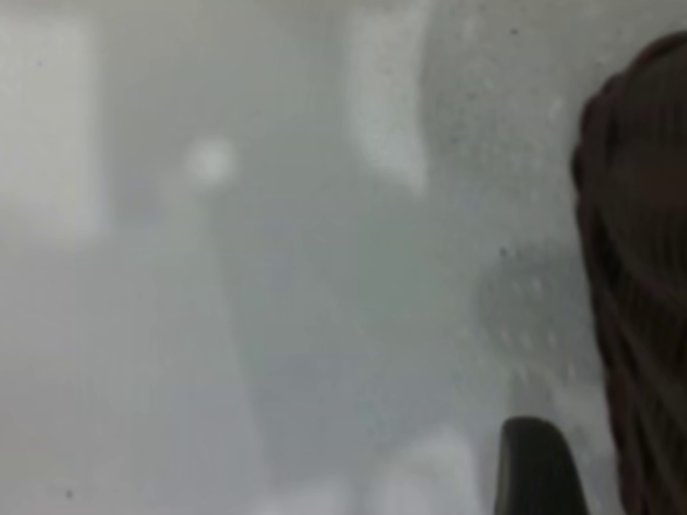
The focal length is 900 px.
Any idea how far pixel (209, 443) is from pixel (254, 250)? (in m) 0.043 meters
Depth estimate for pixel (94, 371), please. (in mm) 184 millimeters
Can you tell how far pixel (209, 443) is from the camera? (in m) 0.192 meters
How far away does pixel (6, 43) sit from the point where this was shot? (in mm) 170 millimeters
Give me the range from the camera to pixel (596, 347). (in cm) 20.9 centimeters
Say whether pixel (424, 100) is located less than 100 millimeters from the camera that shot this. no
